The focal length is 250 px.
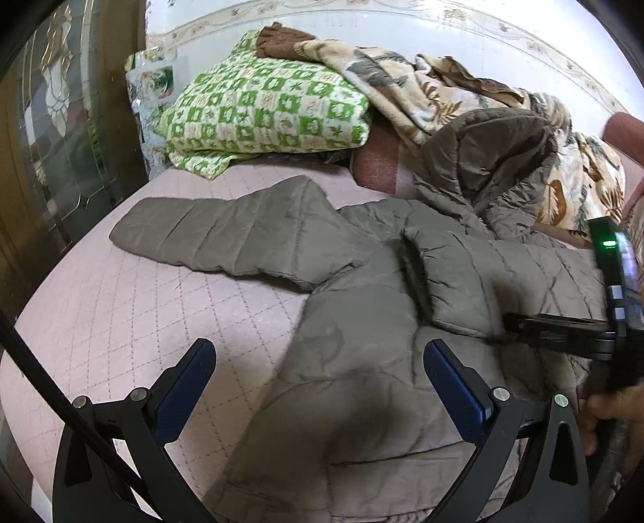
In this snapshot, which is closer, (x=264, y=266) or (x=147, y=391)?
(x=147, y=391)

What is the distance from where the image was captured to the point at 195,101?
416 mm

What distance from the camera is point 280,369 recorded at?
0.590 feet

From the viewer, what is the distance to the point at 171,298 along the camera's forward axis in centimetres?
24.4

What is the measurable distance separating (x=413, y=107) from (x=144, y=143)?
0.84 meters

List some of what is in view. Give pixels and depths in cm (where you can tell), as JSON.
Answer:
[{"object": "pink bed", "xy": [101, 314]}, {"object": "grey puffer coat", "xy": [362, 342], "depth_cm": 18.2}]

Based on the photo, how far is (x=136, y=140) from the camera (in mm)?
630

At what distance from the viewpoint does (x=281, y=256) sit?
23.5 cm

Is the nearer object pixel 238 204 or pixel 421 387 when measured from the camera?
pixel 421 387

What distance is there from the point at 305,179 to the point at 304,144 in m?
0.16

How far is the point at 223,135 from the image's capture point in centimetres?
43.6

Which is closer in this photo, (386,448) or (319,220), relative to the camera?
(386,448)

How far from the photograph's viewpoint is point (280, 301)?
252 mm

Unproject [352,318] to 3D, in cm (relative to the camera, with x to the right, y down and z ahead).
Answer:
(2.6, 4.1, 20.0)

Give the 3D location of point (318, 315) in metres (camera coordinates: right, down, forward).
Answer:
(-0.002, 0.039, 0.207)

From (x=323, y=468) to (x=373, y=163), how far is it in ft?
1.70

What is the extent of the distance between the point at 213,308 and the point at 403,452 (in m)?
0.22

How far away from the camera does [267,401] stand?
6.11 inches
